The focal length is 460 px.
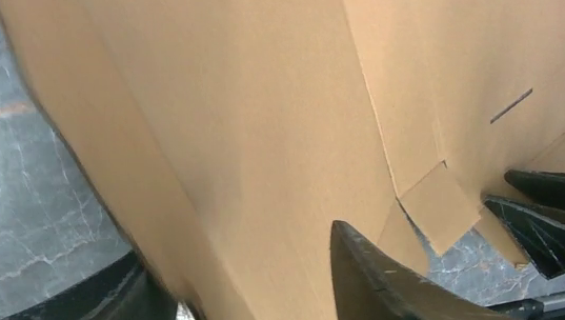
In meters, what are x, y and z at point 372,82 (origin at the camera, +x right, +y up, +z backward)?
(0.062, 0.053, -0.319)

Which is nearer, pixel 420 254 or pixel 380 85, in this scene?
pixel 380 85

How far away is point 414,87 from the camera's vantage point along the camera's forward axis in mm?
344

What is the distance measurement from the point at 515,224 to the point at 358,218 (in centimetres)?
15.1

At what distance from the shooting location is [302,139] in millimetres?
293

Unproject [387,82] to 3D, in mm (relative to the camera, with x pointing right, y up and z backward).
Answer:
(73, 54, -326)

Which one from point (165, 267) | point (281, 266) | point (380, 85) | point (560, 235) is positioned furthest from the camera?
point (560, 235)

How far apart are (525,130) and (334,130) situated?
0.223 metres

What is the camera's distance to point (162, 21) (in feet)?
0.768

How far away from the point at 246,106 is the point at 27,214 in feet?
0.444

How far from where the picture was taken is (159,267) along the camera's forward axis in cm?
11.5

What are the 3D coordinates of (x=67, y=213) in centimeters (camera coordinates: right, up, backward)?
(-12.2, -3.0, -25.1)

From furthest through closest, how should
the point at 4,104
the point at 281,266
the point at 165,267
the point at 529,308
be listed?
the point at 529,308, the point at 281,266, the point at 4,104, the point at 165,267

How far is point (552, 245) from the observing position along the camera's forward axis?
36.0 cm

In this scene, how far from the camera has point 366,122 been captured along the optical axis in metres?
0.325

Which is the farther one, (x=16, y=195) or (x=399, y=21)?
(x=399, y=21)

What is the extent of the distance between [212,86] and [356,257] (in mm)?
165

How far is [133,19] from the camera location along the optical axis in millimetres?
227

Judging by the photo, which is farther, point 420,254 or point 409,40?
point 420,254

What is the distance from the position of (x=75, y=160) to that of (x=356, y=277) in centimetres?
19.8

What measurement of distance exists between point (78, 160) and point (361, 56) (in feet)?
0.627

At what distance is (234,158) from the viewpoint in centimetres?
26.3

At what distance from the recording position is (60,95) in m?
0.236
